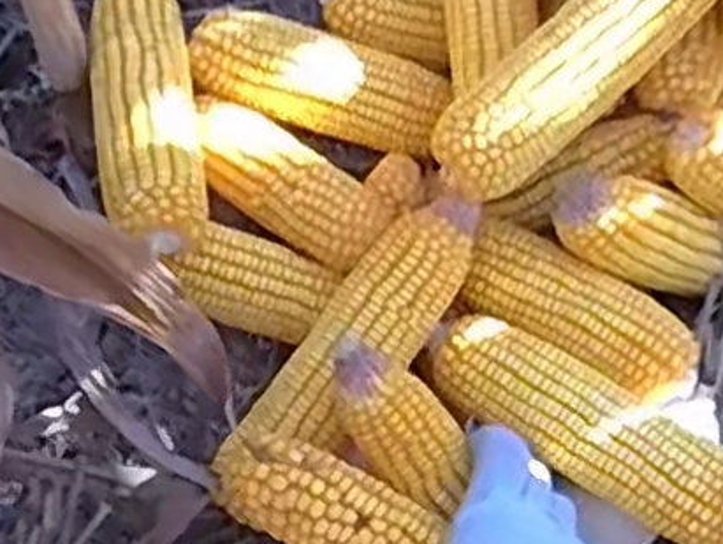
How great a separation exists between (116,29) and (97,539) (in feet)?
0.91

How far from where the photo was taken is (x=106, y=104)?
587mm

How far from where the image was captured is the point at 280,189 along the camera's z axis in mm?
608

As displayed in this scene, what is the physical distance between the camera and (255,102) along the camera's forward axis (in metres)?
0.65

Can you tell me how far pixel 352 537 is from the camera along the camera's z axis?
0.52 meters

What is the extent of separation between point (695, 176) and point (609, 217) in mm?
58

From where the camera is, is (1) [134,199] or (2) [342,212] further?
(2) [342,212]

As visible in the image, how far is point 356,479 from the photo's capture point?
527 mm

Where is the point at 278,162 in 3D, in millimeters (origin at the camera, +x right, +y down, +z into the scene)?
(-46, -60, 612)

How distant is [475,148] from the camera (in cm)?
55.4

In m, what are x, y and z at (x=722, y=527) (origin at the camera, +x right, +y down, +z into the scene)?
(0.175, 0.124, 0.504)

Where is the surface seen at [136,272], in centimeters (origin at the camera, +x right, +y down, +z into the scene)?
(-10.0, 0.1, 48.8)

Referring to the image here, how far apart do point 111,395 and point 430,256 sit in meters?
0.18

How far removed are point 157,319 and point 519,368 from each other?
0.614ft

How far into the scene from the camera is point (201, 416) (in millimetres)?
628

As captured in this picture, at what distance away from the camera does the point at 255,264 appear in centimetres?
60.4

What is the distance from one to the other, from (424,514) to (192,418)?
0.17 meters

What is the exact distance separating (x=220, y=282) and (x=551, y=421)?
0.641ft

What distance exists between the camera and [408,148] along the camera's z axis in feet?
2.13
